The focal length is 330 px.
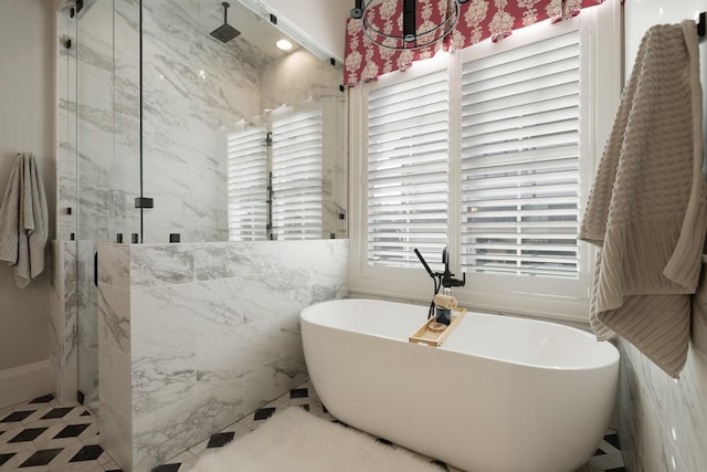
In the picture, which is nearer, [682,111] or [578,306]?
[682,111]

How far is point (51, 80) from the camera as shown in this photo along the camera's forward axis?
7.34 feet

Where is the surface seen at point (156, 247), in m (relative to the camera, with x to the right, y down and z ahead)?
(-0.93, 0.05, 1.58)

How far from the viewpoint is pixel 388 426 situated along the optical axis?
1.66 metres

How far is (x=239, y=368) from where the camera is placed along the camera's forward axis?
1947mm

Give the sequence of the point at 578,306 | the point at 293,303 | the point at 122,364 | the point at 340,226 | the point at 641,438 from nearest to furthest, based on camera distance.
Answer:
the point at 641,438
the point at 122,364
the point at 578,306
the point at 293,303
the point at 340,226

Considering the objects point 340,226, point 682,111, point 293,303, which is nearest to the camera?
point 682,111

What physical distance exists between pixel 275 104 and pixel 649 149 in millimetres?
2283

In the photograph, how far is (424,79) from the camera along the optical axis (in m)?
2.40

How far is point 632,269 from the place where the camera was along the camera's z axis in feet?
2.39

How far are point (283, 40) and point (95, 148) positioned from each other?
1.45 meters

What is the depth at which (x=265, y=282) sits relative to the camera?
82.5 inches

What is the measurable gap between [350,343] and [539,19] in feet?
6.81

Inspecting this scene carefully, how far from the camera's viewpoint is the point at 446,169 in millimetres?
2305

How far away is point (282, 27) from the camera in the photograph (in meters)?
2.39

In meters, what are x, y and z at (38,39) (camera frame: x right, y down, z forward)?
(-2.06, -1.29, 2.19)

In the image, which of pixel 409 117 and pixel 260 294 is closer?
pixel 260 294

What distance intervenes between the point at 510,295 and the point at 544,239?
0.39m

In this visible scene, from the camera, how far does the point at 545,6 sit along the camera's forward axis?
1.87 meters

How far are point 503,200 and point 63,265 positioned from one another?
2802 millimetres

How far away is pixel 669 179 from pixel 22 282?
10.2 feet

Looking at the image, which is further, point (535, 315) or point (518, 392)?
point (535, 315)

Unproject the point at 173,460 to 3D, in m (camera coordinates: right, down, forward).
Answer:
(-0.86, 1.08, 1.61)
